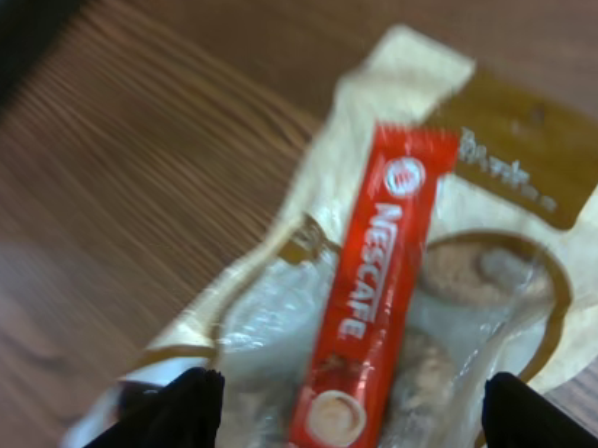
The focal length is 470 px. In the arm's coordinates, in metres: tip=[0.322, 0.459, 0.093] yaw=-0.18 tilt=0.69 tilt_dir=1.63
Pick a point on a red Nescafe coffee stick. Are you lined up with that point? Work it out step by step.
Red Nescafe coffee stick: pixel (347, 384)
Spot straight below the gripper: (391, 373)
Gap right in the picture ≈ -0.014 m
Gap up in the picture ≈ -0.003 m
Picture right, in the arm's axes = (cos(yaw), sin(yaw)) = (cos(-0.18), sin(-0.18)) = (0.984, -0.179)
Picture up, in the arm's axes = (-sin(yaw), cos(yaw)) = (0.179, 0.984)
Move = gap right × picture right + gap up × picture up = -0.014 × (0.984, -0.179) + (-0.003) × (0.179, 0.984) = (-0.014, 0.000) m
New position = tip + move = (0.322, 0.459) + (-0.014, 0.000) = (0.308, 0.459) m
Length of the move = √((-0.014)² + 0.000²) = 0.014 m
Lined up (within 0.02 m)? 0.014 < 0.02, so yes
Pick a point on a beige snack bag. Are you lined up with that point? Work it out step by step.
Beige snack bag: pixel (579, 219)
Spot straight below the gripper: (391, 373)
Gap right in the picture ≈ 0.067 m
Gap up in the picture ≈ 0.053 m
Picture right, in the arm's axes = (cos(yaw), sin(yaw)) = (cos(-0.18), sin(-0.18)) = (0.984, -0.179)
Picture up, in the arm's axes = (-sin(yaw), cos(yaw)) = (0.179, 0.984)
Move = gap right × picture right + gap up × picture up = 0.067 × (0.984, -0.179) + 0.053 × (0.179, 0.984) = (0.075, 0.040) m
New position = tip + move = (0.322, 0.459) + (0.075, 0.040) = (0.397, 0.499) m
Length of the move = √(0.075² + 0.040²) = 0.085 m
Lined up (within 0.02 m)? 0.085 ≥ 0.02, so no
